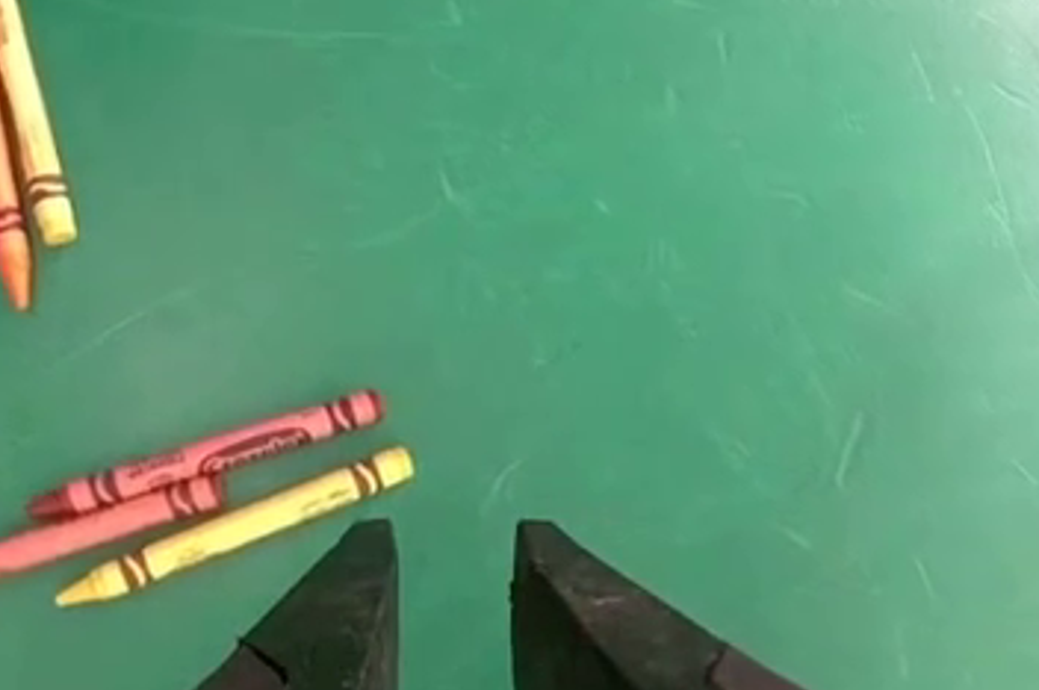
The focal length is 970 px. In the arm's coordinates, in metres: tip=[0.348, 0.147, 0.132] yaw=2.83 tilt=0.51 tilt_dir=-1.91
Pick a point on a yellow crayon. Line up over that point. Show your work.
Yellow crayon: pixel (364, 479)
Going straight down, the gripper lands at: (416, 564)
Offset right in the image ~ -0.013 m
Offset up in the image ~ 0.021 m
Image right, in the arm's axes = (cos(yaw), sin(yaw)) = (cos(2.83), sin(2.83)) = (-0.952, 0.307)
Image up, in the arm's axes = (-sin(yaw), cos(yaw)) = (-0.307, -0.952)
Move = offset right * image right + offset up * image up = -0.013 * (-0.952, 0.307) + 0.021 * (-0.307, -0.952) = (0.006, -0.024) m
New position = tip + move = (0.348, 0.147) + (0.006, -0.024) = (0.354, 0.123) m
Length of the move = sqrt(0.006**2 + (-0.024)**2) = 0.025 m
Already lined up (within 0.02 m)? 0.025 >= 0.02, so no
